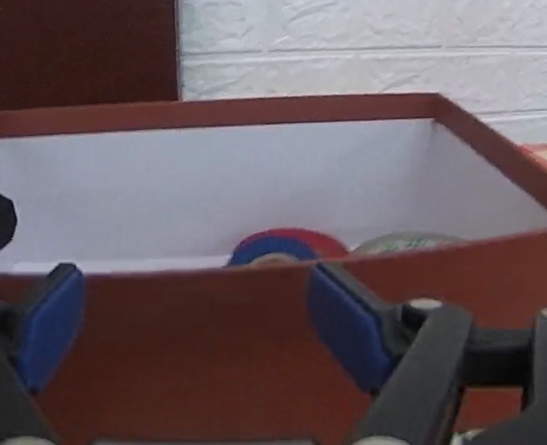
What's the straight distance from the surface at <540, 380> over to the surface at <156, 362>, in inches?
5.4
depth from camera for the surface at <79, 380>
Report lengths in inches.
7.4
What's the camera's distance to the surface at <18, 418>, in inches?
2.5
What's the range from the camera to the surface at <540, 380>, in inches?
2.9
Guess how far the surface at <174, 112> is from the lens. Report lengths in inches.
12.7
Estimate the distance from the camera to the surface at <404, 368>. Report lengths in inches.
3.2
